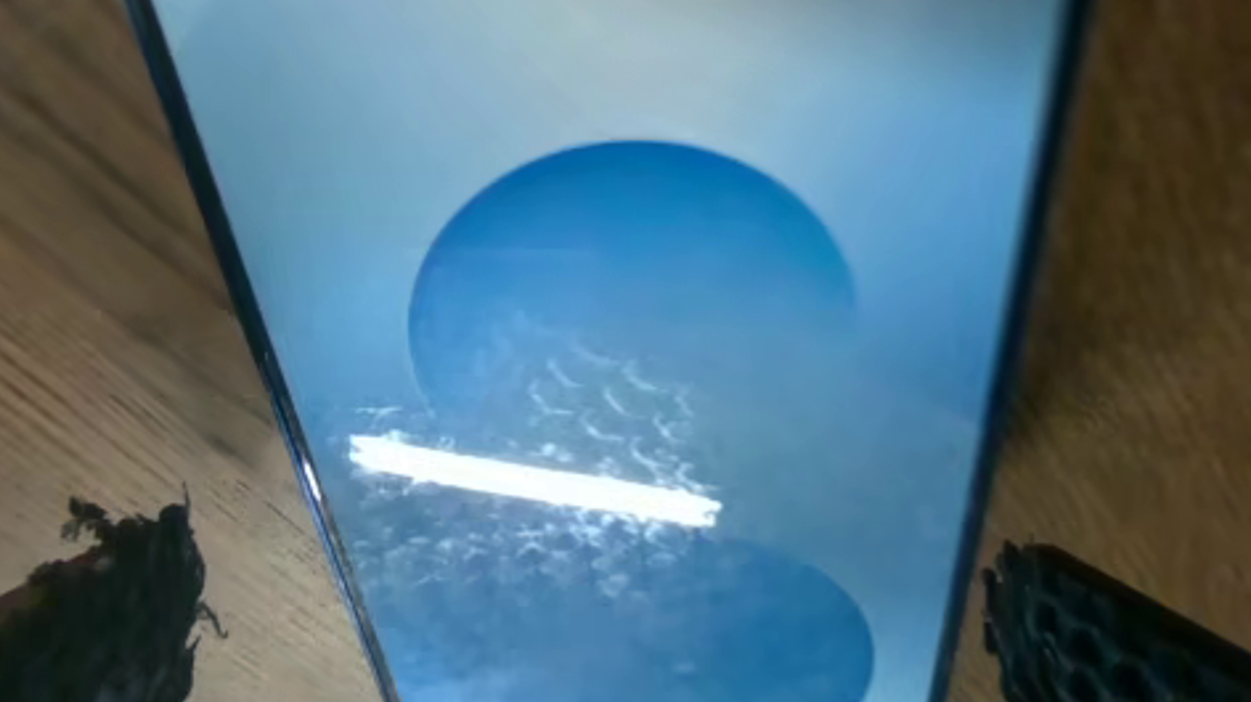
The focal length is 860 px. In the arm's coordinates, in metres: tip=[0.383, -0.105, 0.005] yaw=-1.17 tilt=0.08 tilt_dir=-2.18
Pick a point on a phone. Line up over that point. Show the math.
Phone: pixel (613, 62)
Where the gripper would land: (600, 518)
Gap right in the picture ≈ 0.001 m
Gap up in the picture ≈ 0.056 m
Picture right, in the arm's axes = (cos(yaw), sin(yaw)) = (cos(-1.17), sin(-1.17)) = (0.390, -0.921)
Picture up, in the arm's axes = (-sin(yaw), cos(yaw)) = (0.921, 0.390)
Move = gap right × picture right + gap up × picture up = 0.001 × (0.390, -0.921) + 0.056 × (0.921, 0.390) = (0.052, 0.021) m
New position = tip + move = (0.383, -0.105) + (0.052, 0.021) = (0.435, -0.084) m
Distance to move = √(0.052² + 0.021²) = 0.056 m
Lined up to begin with (within 0.02 m)? 0.056 ≥ 0.02, so no
